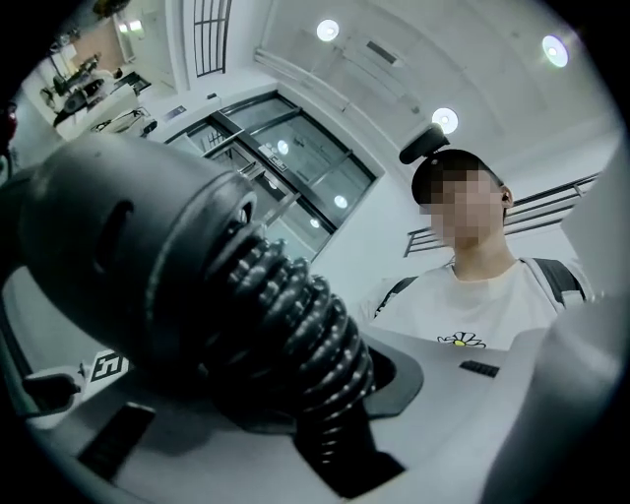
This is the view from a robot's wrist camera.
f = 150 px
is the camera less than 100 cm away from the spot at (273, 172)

no

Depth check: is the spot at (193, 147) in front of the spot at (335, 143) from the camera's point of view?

yes

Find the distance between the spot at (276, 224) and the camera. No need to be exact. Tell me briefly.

245 cm or so.

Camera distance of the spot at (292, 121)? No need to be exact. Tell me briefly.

300 cm.

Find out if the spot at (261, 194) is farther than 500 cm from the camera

no

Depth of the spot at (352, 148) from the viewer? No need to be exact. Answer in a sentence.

It's roughly 323 cm from the lens.

